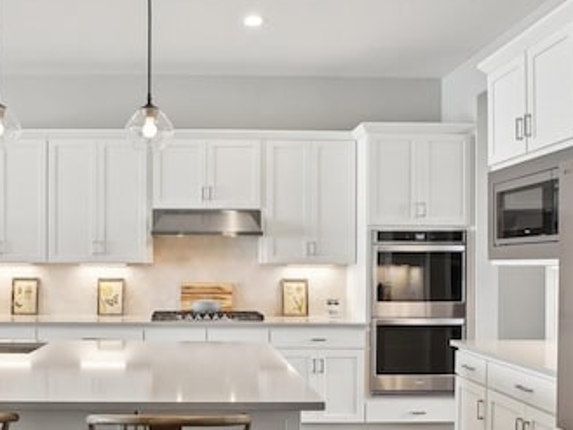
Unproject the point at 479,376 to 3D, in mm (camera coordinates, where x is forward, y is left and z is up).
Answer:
(3649, -1071, -915)

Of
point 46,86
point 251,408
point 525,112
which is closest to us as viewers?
point 251,408

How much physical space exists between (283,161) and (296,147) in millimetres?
166

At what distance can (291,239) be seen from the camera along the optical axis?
5301 mm

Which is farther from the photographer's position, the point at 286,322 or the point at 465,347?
the point at 286,322

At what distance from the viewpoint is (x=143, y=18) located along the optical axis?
4.29 m

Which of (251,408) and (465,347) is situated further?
(465,347)

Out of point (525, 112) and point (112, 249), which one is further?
point (112, 249)

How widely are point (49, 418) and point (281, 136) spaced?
11.6ft

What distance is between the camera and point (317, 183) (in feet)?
17.6

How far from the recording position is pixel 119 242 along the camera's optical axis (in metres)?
5.08

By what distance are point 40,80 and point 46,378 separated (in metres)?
3.85

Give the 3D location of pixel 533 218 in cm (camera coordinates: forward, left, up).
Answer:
(313, -113, -3)

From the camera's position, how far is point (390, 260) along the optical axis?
5175 mm

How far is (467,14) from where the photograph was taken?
4.49 m

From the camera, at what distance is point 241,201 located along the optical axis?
17.2ft

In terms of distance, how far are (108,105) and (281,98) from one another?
1.52 m

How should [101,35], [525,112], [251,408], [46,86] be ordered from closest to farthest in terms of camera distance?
1. [251,408]
2. [525,112]
3. [101,35]
4. [46,86]

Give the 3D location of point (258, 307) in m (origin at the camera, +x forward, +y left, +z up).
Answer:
(5.58, 0.25, -0.82)

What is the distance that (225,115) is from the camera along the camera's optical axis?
565 cm

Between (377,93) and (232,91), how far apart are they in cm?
128

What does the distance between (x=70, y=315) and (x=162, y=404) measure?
12.0 feet

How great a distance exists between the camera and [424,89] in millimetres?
5952
